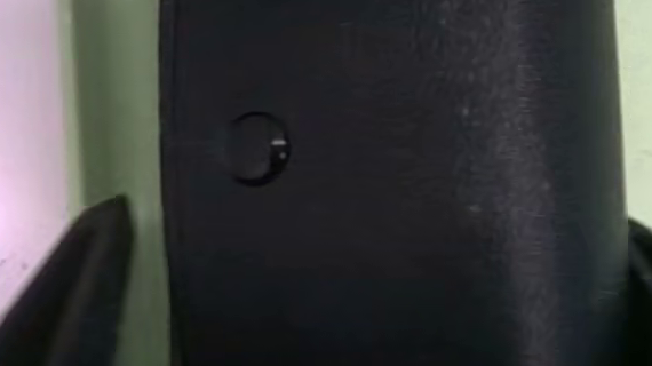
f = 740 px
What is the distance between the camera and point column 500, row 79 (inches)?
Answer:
3.8
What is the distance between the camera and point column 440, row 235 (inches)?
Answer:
3.7
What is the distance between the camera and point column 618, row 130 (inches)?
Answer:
4.1
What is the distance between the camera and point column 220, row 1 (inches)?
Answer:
4.2
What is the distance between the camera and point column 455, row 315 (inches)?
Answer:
3.6
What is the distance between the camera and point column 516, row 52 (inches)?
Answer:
3.8
